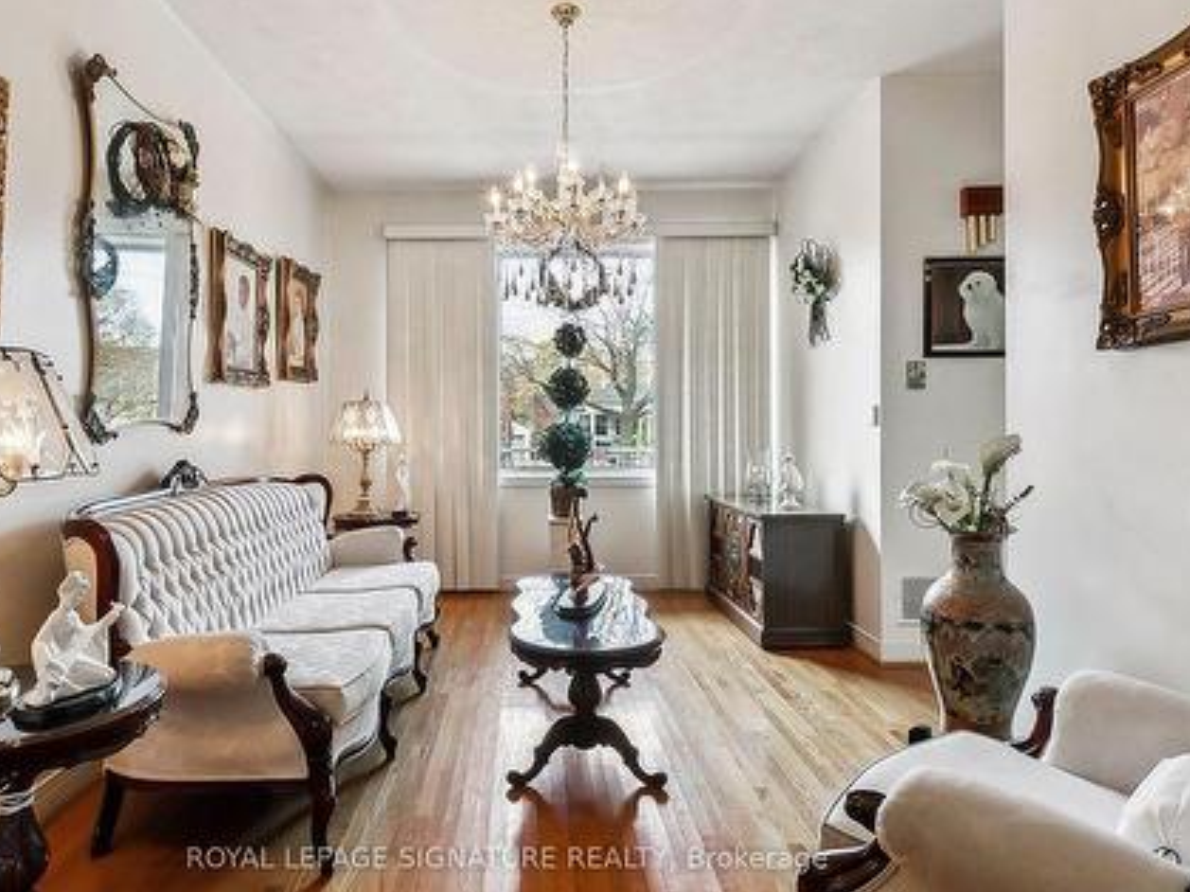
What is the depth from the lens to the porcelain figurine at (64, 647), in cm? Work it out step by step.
Edge pixels: (78, 569), (51, 706)
Physical size across the view ≈ 29.8 cm
Apparent size = √((78 − 51)² + (706 − 569)²) = 140 px
Focal length ≈ 780 px
Depth = focal length × physical size ÷ apparent size = 780 × 29.8 ÷ 140 = 166.0 cm
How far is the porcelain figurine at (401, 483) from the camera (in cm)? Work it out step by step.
Edge pixels: (400, 449), (404, 510)
Physical size across the view ≈ 40.8 cm
Apparent size = √((404 − 400)² + (510 − 449)²) = 61 px
Depth = focal length × physical size ÷ apparent size = 780 × 40.8 ÷ 61 = 521.7 cm
